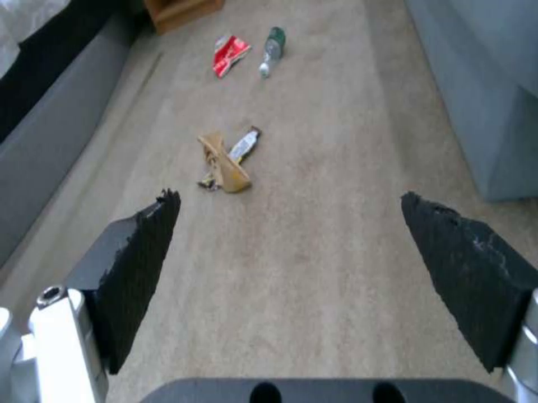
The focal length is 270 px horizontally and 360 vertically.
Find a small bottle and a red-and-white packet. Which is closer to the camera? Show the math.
Small bottle: at (273, 49), depth ≈ 91.8 cm
Red-and-white packet: at (230, 49), depth ≈ 106.7 cm
Comparison: 91.8 < 106.7
Answer: small bottle
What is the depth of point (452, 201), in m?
0.486
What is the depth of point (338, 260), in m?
0.500
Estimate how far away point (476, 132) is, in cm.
45.6
